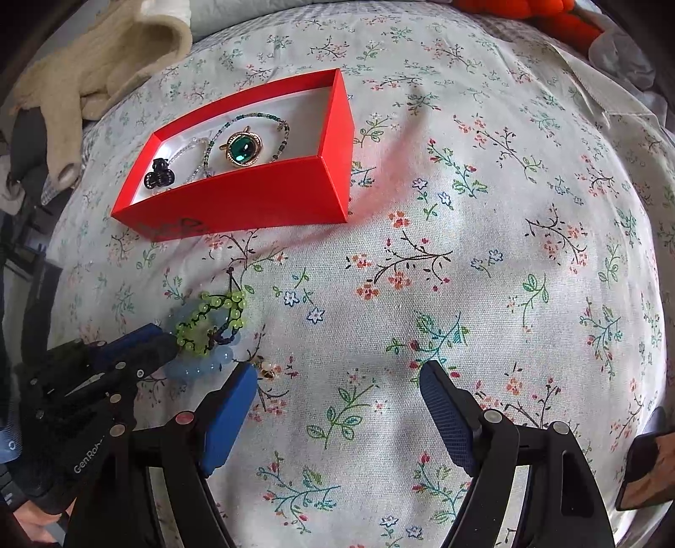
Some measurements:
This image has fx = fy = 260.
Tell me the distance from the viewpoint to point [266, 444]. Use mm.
122 millimetres.
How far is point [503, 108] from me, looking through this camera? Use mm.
156 millimetres.
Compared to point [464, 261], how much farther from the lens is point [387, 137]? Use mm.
31 millimetres.
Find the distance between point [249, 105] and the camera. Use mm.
145 millimetres.
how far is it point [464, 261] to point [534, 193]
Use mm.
87 millimetres.
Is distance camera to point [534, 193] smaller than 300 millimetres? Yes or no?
Yes.
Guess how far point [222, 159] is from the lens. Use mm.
142 millimetres.
